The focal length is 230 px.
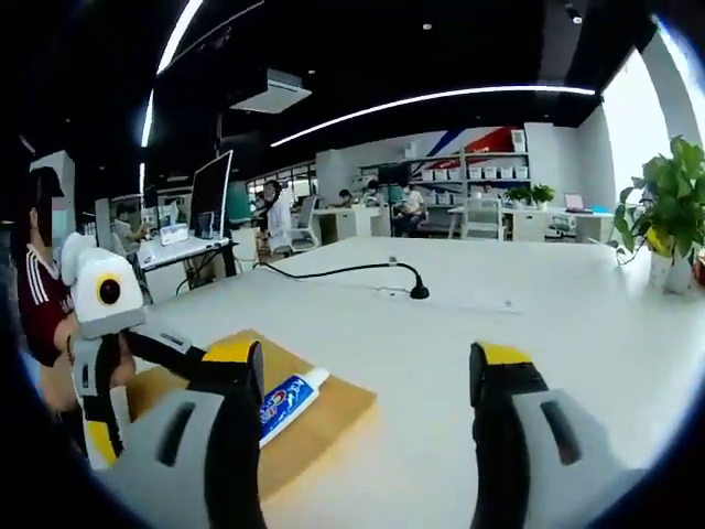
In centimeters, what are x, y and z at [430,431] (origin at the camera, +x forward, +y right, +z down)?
(14.7, 5.8, 15.9)

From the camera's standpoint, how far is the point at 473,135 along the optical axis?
14.632 ft

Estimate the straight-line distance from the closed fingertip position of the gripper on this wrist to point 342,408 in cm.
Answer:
8.9

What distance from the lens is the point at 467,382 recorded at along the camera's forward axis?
0.198 m

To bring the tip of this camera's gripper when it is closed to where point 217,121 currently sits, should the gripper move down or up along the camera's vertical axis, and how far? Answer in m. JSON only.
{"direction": "up", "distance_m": 0.492}

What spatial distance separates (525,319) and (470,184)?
5.154m

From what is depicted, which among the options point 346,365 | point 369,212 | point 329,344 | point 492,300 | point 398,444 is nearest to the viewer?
point 398,444

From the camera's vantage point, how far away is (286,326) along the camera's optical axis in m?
0.356

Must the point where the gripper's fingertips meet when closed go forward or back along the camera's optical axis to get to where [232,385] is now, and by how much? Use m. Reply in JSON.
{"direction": "back", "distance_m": 0.065}

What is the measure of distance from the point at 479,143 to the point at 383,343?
5.449m

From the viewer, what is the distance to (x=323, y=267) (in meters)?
0.704

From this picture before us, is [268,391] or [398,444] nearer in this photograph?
[398,444]

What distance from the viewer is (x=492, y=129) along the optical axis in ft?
13.653

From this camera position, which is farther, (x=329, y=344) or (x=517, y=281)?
(x=517, y=281)

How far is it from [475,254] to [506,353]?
0.673 m

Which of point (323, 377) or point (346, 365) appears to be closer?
point (323, 377)

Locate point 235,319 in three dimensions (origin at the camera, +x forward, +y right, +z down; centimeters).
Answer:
(38.2, -24.2, 13.8)

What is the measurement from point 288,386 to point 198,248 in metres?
0.486

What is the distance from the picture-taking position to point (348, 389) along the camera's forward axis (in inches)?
7.14

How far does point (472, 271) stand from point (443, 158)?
5.143 meters

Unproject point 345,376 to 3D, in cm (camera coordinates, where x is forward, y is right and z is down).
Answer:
(23.7, -1.9, 14.8)

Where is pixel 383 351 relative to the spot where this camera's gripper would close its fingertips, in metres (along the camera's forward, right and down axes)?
(0.152, 0.016, 0.079)

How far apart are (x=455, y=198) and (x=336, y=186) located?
3.021 meters

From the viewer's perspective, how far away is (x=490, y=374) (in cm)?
7.5

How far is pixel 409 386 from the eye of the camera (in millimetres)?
211

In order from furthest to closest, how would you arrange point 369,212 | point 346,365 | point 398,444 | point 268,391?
point 369,212 → point 346,365 → point 268,391 → point 398,444

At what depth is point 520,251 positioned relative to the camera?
0.657m
